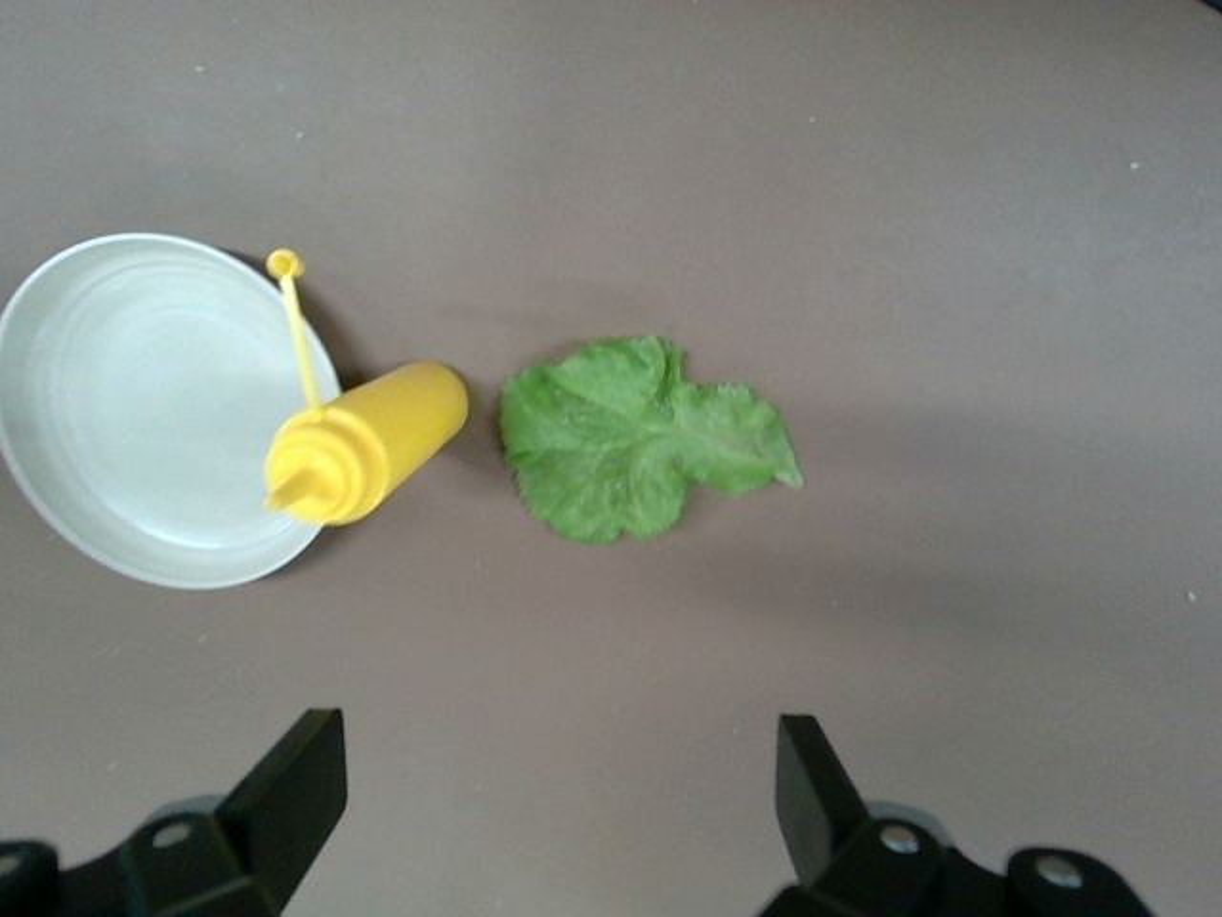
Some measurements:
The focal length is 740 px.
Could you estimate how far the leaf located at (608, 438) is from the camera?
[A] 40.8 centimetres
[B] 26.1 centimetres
[A] 40.8 centimetres
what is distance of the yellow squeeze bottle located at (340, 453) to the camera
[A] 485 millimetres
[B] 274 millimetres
[B] 274 millimetres
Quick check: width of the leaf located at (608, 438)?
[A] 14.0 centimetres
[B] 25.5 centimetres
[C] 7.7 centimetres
[A] 14.0 centimetres
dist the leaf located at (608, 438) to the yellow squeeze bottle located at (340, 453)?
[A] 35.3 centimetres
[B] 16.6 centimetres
[B] 16.6 centimetres
